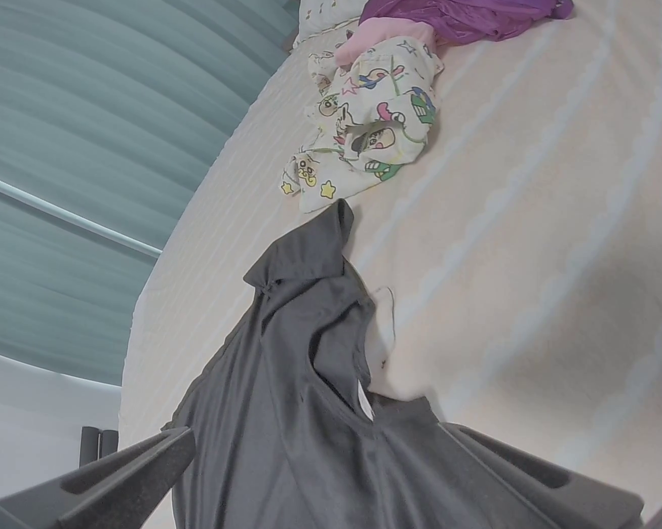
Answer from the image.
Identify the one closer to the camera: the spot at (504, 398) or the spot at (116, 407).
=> spot at (504, 398)
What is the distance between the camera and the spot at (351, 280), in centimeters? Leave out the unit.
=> 25.4
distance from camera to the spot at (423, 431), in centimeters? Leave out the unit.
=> 14.3
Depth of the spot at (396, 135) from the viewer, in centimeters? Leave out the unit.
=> 25.9
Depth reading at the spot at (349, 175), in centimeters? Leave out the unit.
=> 30.9
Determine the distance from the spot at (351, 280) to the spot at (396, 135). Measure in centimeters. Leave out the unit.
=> 15.6
